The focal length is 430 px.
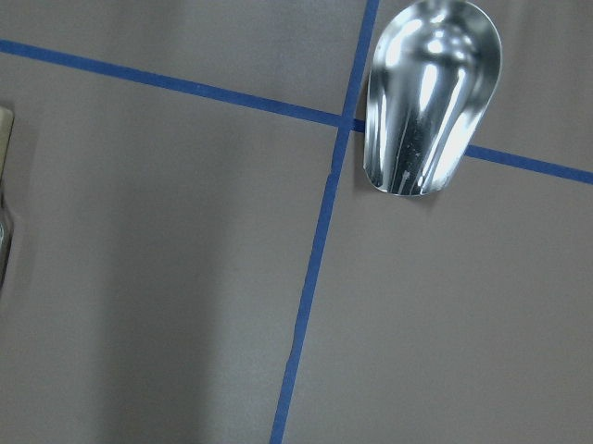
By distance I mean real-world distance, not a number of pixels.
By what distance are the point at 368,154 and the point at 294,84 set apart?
3.31 inches

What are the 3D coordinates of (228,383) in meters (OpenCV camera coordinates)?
(-0.058, 0.136, 0.356)

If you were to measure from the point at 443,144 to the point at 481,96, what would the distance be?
0.146 feet

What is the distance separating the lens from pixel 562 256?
1.212 ft

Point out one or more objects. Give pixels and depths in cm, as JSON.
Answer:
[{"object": "metal scoop", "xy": [431, 97], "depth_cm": 32.7}]

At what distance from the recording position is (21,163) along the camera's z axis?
1.115ft

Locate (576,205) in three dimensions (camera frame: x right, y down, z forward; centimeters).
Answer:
(24.1, -1.3, 36.9)

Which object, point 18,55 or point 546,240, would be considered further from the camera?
point 546,240

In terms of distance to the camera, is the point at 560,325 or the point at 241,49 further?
the point at 560,325

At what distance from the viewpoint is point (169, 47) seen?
34.4cm

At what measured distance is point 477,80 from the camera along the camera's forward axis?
322 mm

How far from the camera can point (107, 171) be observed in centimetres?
34.4

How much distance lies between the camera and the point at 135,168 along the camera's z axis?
1.133ft

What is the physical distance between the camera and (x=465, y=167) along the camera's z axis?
0.361m

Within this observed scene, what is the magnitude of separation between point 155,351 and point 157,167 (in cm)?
15.1

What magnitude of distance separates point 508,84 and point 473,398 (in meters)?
0.270

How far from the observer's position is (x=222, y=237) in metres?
0.352
